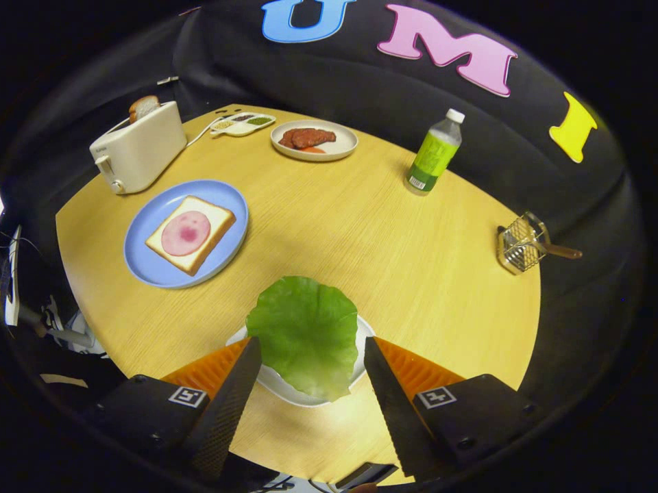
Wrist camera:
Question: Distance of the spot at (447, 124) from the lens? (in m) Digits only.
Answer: 0.276

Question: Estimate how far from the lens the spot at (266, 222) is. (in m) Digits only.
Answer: 0.329

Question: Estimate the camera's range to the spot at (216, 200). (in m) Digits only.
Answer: 0.324

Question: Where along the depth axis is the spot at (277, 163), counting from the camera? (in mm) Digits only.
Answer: 425

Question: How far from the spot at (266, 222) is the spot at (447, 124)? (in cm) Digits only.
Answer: 34.8

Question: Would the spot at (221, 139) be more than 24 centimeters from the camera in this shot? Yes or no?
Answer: yes

